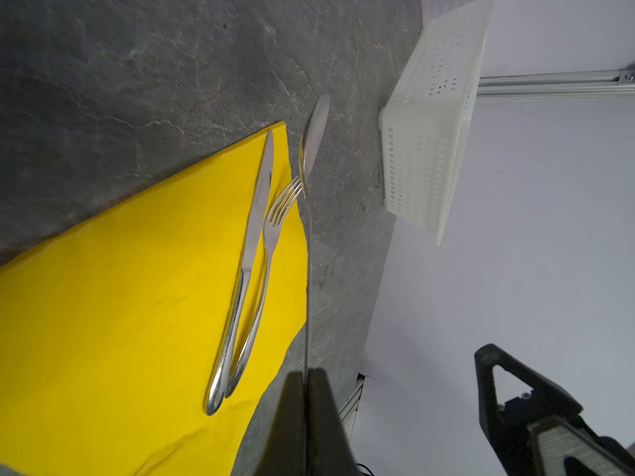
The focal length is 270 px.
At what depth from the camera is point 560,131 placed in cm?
59.4

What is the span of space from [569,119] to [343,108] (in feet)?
1.933

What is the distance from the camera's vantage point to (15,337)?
85 millimetres

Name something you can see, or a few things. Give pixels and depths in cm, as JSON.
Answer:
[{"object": "knife", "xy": [251, 255], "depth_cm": 19.0}, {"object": "white perforated basket", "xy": [429, 136], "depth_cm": 34.3}, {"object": "yellow paper napkin", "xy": [99, 308], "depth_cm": 10.8}, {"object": "spoon", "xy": [314, 136], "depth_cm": 22.9}]

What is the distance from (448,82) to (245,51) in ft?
0.925

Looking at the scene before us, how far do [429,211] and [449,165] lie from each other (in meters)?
0.103

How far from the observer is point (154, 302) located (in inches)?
5.15

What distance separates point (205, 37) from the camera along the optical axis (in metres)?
0.129

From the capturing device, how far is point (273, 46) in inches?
6.78

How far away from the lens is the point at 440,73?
0.361 meters

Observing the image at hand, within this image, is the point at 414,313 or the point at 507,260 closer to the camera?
the point at 507,260

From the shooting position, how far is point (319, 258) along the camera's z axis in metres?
0.304

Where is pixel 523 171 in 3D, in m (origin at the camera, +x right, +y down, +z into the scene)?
(0.449, -0.138, 0.620)

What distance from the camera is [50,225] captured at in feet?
0.295

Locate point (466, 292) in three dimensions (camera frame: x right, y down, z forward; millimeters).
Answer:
(346, 118, 658)

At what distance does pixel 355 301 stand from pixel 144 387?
378 millimetres

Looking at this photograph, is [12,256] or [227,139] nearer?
[12,256]

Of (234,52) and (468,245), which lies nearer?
(234,52)
